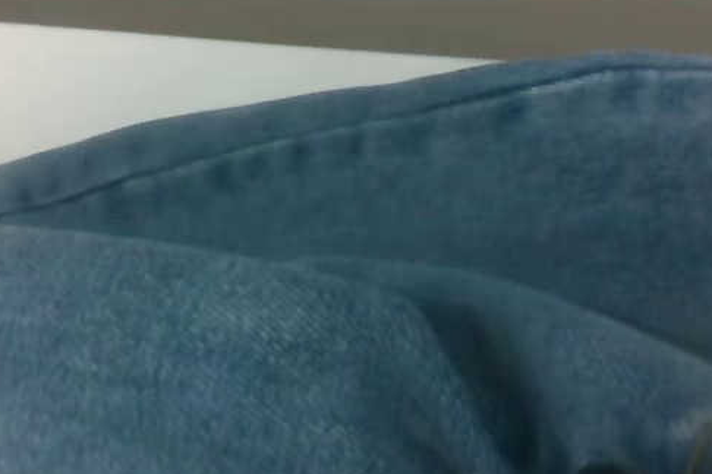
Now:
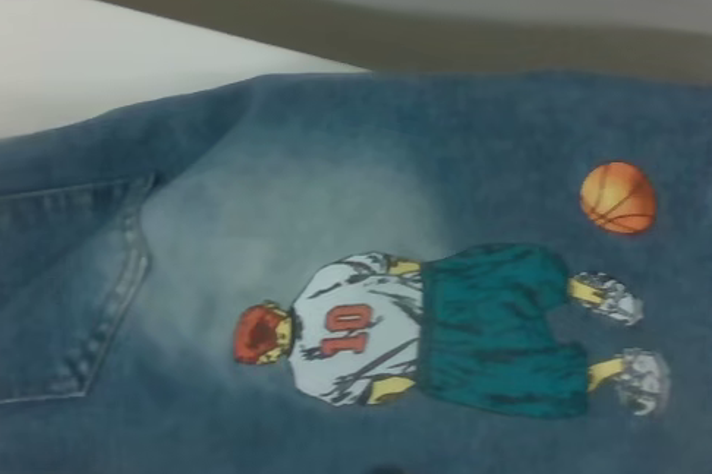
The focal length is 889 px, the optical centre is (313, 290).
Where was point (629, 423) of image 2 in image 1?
out of view
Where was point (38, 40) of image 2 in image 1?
out of view
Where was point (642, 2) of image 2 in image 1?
out of view
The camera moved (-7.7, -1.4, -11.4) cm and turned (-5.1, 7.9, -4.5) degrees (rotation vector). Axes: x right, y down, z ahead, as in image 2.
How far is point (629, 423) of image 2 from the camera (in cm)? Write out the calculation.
Match in image 1: out of view, so can't triangulate
Depth by eye ≈ 29.3 cm
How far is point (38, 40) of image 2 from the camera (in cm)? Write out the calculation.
Match in image 1: out of view, so can't triangulate
Depth by eye ≈ 50.9 cm
